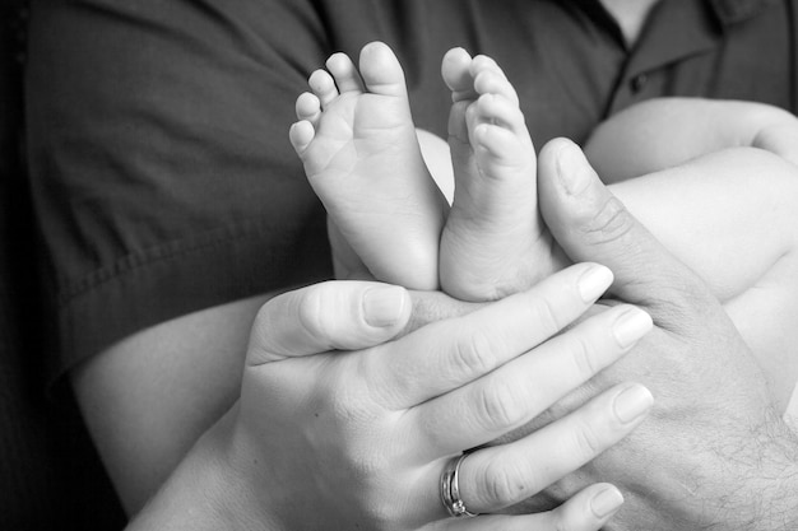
The wedding ring at (x=454, y=488) sits 40 cm from the camera.
Point (x=500, y=278) sits 41 cm from the camera.
Point (x=10, y=260) sits 53 cm from the camera.
Point (x=193, y=334) sits 48 cm from the camera.
Point (x=720, y=361) sits 42 cm from the camera.
The wedding ring at (x=454, y=488) and point (x=10, y=260) sit about 23 cm from each other.
